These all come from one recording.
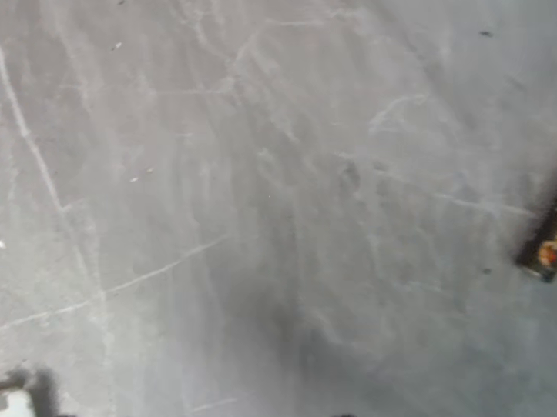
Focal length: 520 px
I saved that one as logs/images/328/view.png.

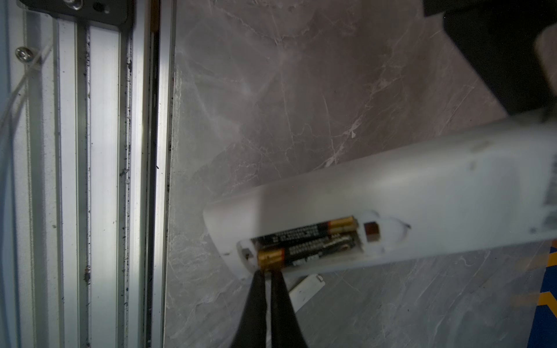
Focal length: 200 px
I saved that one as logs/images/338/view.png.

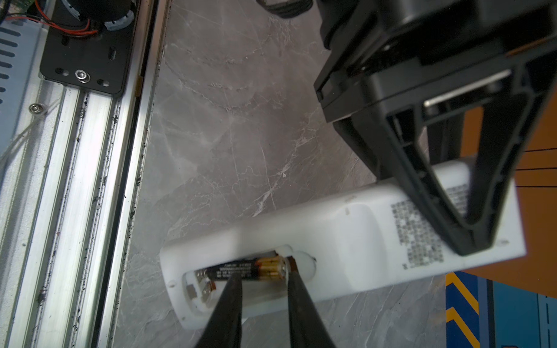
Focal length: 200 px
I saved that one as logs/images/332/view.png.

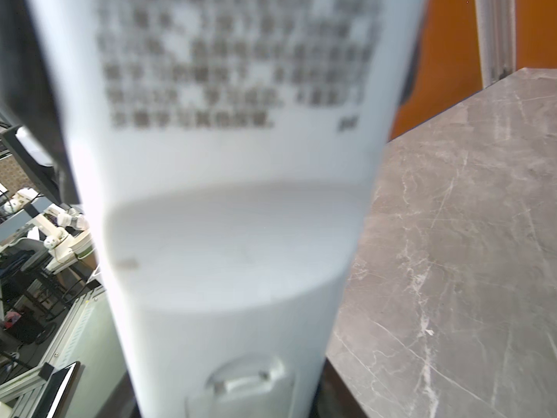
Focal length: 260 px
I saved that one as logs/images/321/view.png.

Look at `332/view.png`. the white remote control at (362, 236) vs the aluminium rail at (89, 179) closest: the white remote control
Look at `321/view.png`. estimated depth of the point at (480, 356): 29 centimetres
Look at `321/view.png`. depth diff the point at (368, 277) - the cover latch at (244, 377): 35 centimetres
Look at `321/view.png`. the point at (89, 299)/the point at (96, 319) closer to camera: the point at (96, 319)
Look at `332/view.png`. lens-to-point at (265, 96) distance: 32 centimetres
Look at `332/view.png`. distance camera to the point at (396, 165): 9 centimetres
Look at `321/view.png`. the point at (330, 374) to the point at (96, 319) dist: 77 centimetres
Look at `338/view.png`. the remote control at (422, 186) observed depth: 7 centimetres
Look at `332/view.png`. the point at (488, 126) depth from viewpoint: 9 centimetres
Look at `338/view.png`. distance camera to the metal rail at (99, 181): 17 centimetres
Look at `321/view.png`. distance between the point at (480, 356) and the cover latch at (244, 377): 33 centimetres
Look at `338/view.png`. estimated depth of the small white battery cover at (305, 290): 23 centimetres
